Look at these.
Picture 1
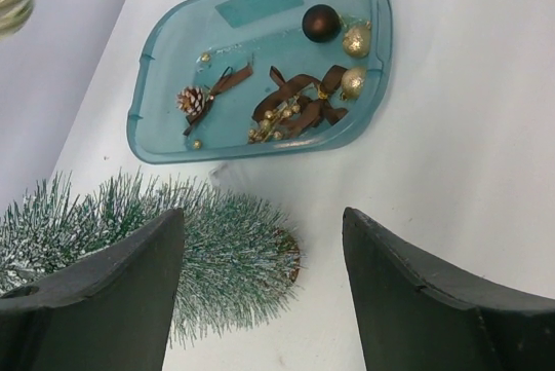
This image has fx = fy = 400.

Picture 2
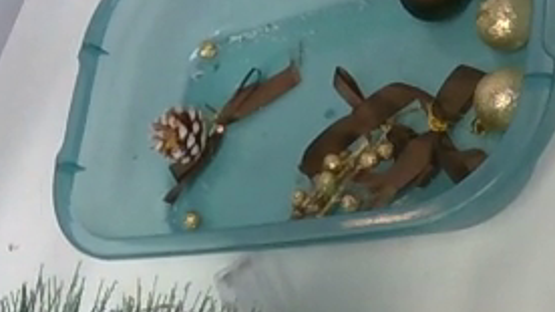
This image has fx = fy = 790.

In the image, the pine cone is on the left.
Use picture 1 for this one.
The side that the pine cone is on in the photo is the left.
